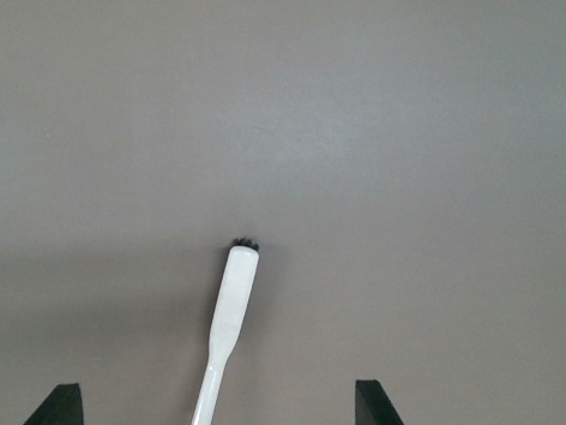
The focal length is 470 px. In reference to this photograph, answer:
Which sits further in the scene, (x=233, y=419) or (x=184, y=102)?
(x=233, y=419)

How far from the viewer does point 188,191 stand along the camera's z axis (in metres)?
0.626

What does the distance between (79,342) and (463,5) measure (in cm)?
69.7

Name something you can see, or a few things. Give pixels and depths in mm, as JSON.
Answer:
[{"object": "brush", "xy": [224, 339], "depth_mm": 604}]

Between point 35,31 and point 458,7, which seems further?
point 458,7

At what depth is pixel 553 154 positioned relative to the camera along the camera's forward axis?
0.663 metres

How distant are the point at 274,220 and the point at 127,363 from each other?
0.953ft

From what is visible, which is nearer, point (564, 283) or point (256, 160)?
point (256, 160)

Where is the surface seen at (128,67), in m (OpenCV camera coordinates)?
(-0.205, -0.192, 0.604)

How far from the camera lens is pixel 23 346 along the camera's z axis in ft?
2.046

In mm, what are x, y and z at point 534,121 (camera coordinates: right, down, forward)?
(341, -123, 656)

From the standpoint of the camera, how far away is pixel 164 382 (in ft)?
2.127

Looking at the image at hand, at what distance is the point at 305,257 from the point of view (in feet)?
2.127

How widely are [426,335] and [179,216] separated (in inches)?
15.23

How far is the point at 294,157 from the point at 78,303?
0.361 metres

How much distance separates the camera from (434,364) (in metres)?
0.676

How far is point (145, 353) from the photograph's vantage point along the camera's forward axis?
0.642 meters

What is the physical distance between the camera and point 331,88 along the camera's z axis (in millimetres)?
629
